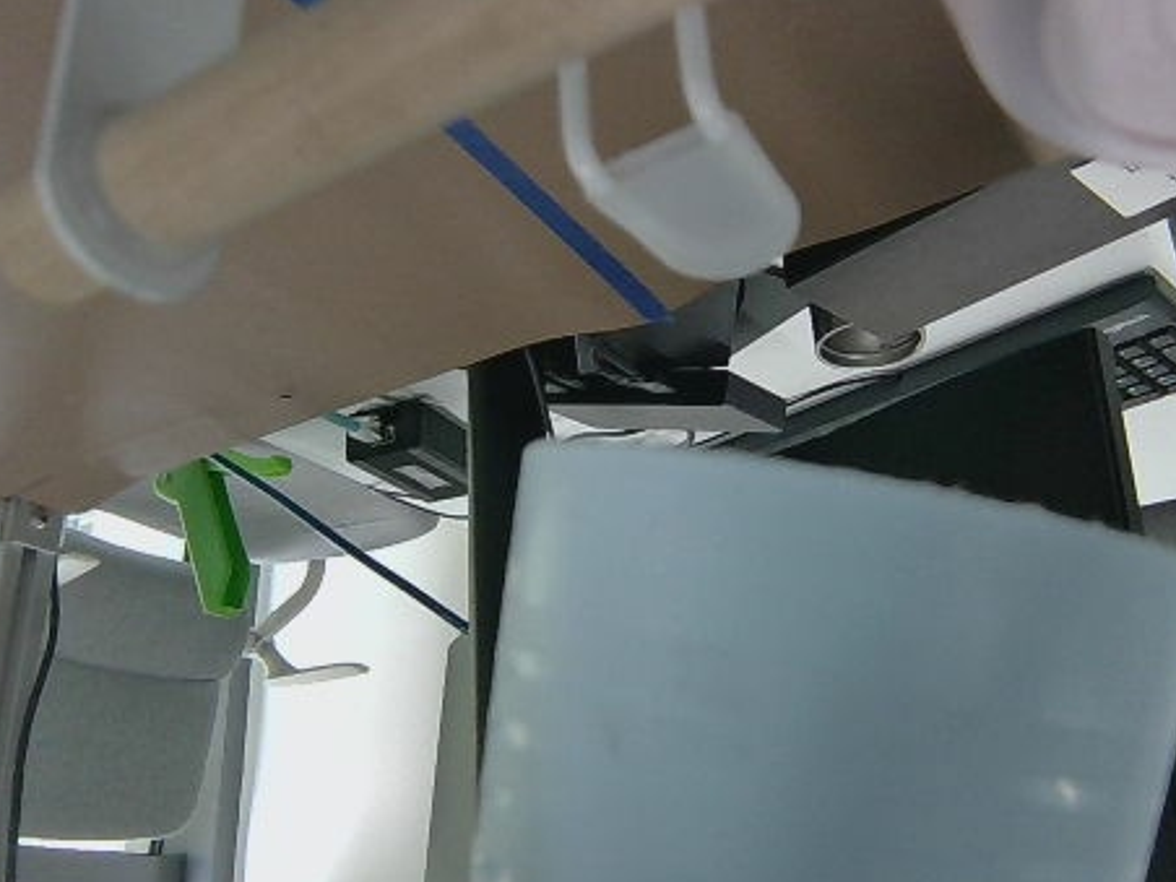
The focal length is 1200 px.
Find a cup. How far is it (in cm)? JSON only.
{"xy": [833, 750], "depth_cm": 10.3}
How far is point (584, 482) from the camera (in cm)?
11.5
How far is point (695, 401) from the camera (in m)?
0.643
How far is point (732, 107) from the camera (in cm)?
37.0
